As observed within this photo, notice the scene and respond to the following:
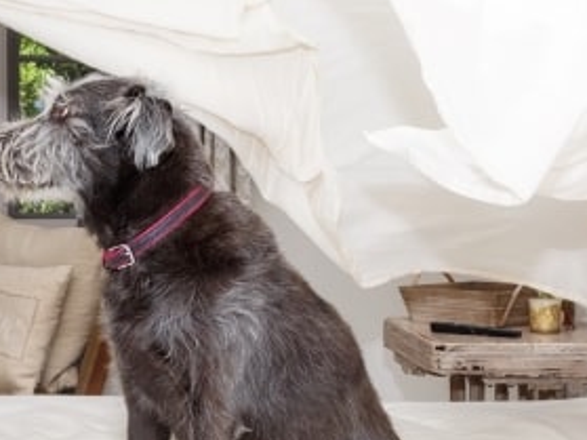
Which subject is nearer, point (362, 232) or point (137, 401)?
point (137, 401)

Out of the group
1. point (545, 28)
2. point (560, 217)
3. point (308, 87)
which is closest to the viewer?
point (545, 28)

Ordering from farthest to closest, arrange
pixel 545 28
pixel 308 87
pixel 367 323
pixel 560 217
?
pixel 367 323
pixel 560 217
pixel 308 87
pixel 545 28

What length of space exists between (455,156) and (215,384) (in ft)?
1.39

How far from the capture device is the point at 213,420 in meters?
1.39

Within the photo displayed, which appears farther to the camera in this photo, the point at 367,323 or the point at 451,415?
the point at 367,323

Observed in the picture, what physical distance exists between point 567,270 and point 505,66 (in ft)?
2.41

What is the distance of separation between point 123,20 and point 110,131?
16.7 inches

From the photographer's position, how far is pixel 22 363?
12.3ft

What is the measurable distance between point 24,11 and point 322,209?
2.11 ft

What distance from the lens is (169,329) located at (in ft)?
4.67

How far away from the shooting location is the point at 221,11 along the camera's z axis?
5.87ft

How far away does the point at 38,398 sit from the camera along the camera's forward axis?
8.25 ft

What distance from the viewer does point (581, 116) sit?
1.44m

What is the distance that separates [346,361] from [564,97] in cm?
46

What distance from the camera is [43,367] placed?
12.6ft

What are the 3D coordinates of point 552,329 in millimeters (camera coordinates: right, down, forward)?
(759, 324, 3321)

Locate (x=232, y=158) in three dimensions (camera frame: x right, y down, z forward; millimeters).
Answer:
(-237, -235, 4237)

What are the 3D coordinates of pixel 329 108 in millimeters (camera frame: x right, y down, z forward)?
(63, -200, 1992)

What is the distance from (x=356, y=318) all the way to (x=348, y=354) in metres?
2.92

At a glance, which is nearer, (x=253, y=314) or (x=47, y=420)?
(x=253, y=314)

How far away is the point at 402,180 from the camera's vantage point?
1.95 meters

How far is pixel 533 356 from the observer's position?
3.09 meters
